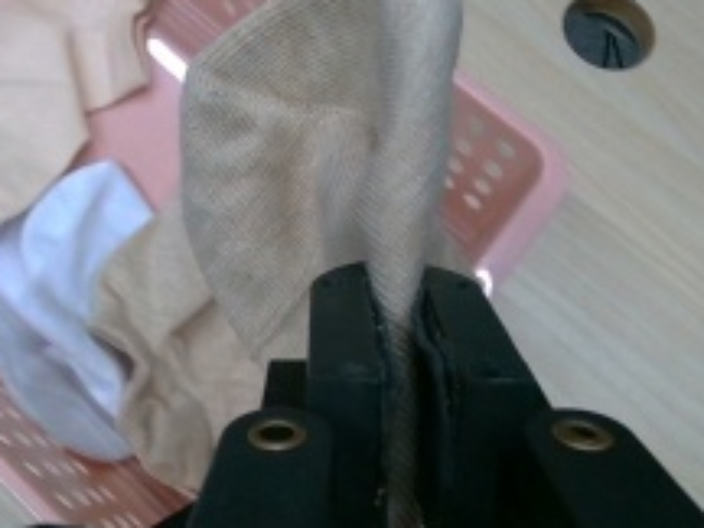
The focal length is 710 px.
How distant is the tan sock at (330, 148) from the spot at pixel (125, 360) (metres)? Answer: 0.182 m
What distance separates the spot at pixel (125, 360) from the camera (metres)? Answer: 0.285 m
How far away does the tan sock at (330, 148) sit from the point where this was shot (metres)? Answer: 0.138 m
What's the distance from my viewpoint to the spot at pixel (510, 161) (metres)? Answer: 0.276 m
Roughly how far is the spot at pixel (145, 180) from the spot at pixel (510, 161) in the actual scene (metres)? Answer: 0.166 m
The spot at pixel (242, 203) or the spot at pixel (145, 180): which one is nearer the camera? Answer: The spot at pixel (242, 203)
